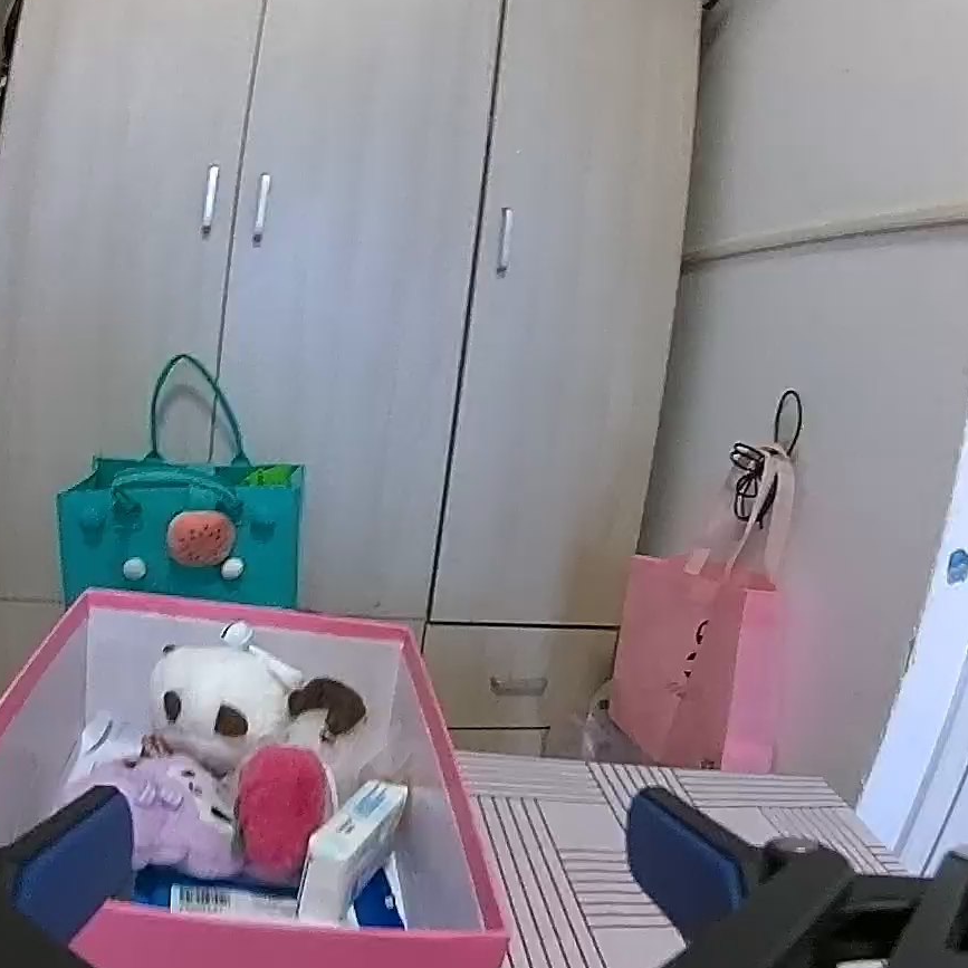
Question: Is more or less of the red-pink fuzzy ball found on the photo's left half than on its right half?
A: more
B: less
Answer: A

Question: If the robot grabbed at the view's centre and missed the red-pink fuzzy ball, which way should the next attempt move, right or left?
A: right
B: left
Answer: B

Question: Say someone nudges the purple plush straight away from the middle of the picture. Would it slide left or right?
A: left
B: right
Answer: A

